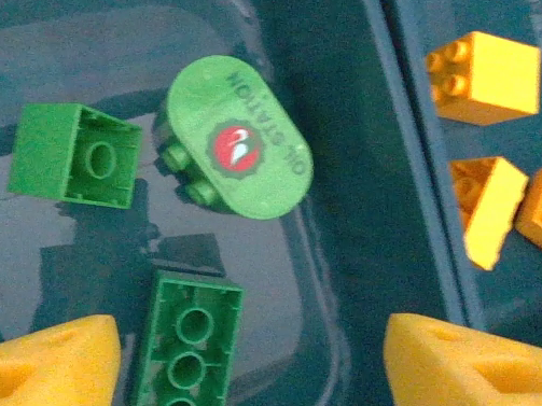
Question: If the green brick at [75, 154] is going to bump into the yellow brick at [483, 75] by moving sideways, it has to move which way in the picture, left or right?
Answer: right

Question: Counting the green brick at [75, 154] and the yellow brick at [483, 75], how many lie further left in the image than the yellow brick at [483, 75]: none or one?
Answer: one

Question: After rotating the image 180 degrees, would the yellow brick at [483, 75] be shown lower than the green brick at [75, 154]?
Answer: yes

